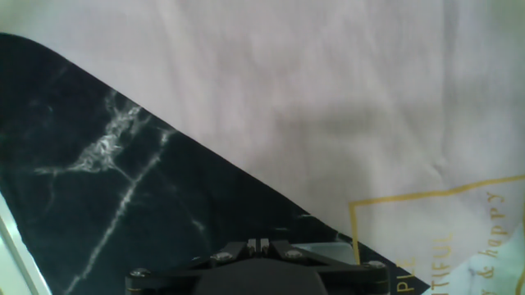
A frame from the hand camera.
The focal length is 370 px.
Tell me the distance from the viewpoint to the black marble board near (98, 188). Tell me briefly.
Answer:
Somewhere near 35.7 cm.
